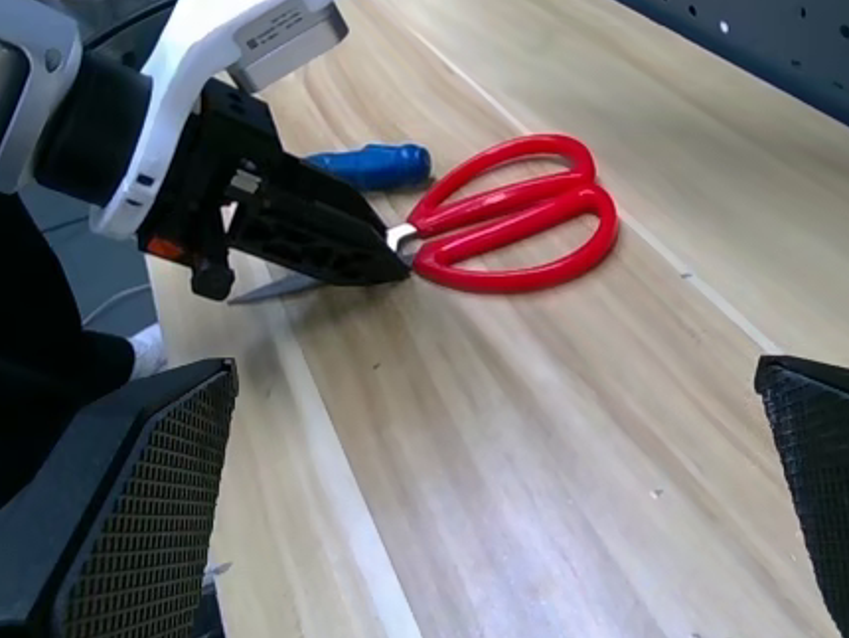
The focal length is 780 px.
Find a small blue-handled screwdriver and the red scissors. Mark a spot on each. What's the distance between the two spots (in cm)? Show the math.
Small blue-handled screwdriver: at (374, 166), depth ≈ 37.5 cm
Red scissors: at (504, 216), depth ≈ 34.1 cm
Offset across the image ≈ 6.5 cm
Depth offset = 37.5 - 34.1 = 3.4 cm
Total distance = √(offset across the image² + depth offset²) = √(6.5² + 3.4²) = 7.3 cm
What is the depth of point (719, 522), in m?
0.226
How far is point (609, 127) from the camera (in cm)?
37.2
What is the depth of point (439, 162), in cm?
39.4
